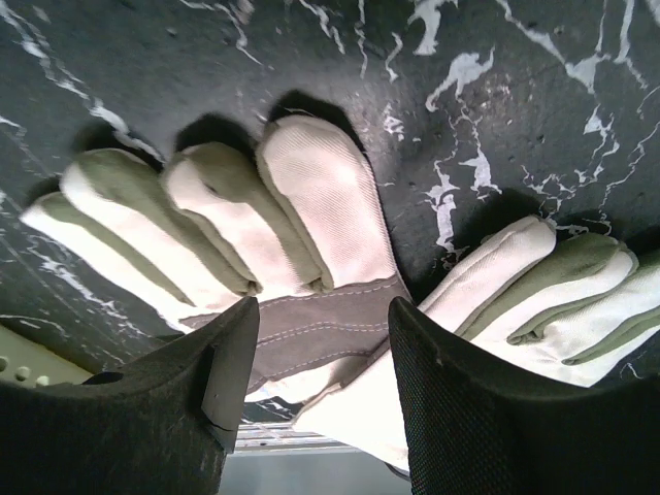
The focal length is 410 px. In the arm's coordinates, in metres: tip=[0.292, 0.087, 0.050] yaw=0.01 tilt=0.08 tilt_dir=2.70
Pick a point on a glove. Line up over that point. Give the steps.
Glove: pixel (287, 231)
Going straight down, the gripper lands at: (329, 251)
Error right in the picture ≈ -0.017 m
Error up in the picture ≈ 0.009 m
Picture right, in the arm's axes = (cos(yaw), sin(yaw)) = (cos(0.01), sin(0.01)) = (1.000, 0.010)
Picture up, in the arm's axes = (-sin(yaw), cos(yaw)) = (-0.010, 1.000)
Move = error right · picture right + error up · picture up = -0.017 · (1.000, 0.010) + 0.009 · (-0.010, 1.000) = (-0.017, 0.009) m
New position = tip + move = (0.292, 0.087) + (-0.017, 0.009) = (0.275, 0.096) m
Distance to move = √((-0.017)² + 0.009²) = 0.019 m
Lined up before the move (within 0.02 m)? 0.019 < 0.02, so yes
